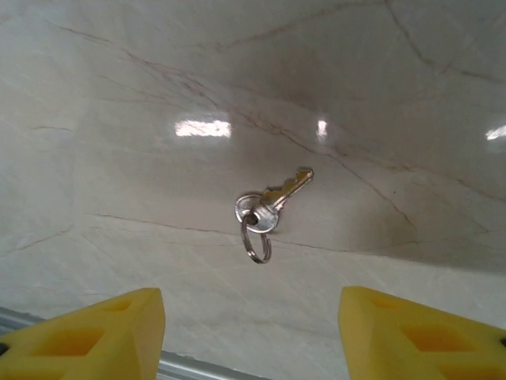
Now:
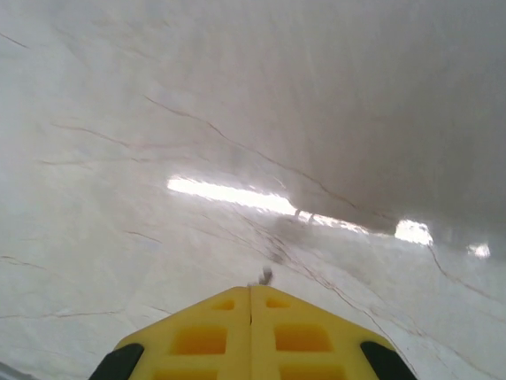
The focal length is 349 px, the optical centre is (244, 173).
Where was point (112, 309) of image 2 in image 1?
[62, 228]
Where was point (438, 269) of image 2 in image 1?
[417, 59]
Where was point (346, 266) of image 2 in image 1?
[289, 93]
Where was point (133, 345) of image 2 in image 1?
on the gripper
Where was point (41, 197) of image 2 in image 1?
out of view
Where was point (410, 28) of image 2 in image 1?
out of view
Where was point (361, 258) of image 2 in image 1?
[306, 74]
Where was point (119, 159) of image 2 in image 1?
out of view
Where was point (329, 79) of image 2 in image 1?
out of view
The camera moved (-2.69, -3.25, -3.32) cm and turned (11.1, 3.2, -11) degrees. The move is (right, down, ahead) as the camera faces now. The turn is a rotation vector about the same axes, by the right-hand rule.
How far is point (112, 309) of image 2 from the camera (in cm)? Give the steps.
In image 1: (62, 228)
Lens distortion: small
With the camera's turn undone = (62, 228) rotated by (-11.1, -3.2, 11) degrees = (14, 262)
Shift in x = 14 - 112 = -98 px
Pixels from centre = 14 - 244 = -230 px
Depth = (focal length * move right - pixels from centre * move ahead) / shift = (349 * (-2.69) - (-230) * (-3.32)) / (-98) = (-938.81 - 763.6) / (-98) = -1702.41 / (-98) = 17.4 cm
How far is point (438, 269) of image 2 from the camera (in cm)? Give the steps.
In image 1: (417, 59)
Lens distortion: small
With the camera's turn undone = (417, 59) rotated by (-11.1, -3.2, 11) degrees = (399, 162)
Shift in y = 162 - 269 = -107 px
Pixels from centre = 162 - 173 = -11 px
Depth = (focal length * move down - pixels from centre * move ahead) / shift = (349 * (-3.25) - (-11) * (-3.32)) / (-107) = (-1134.25 - 36.52) / (-107) = -1170.77 / (-107) = 10.9 cm
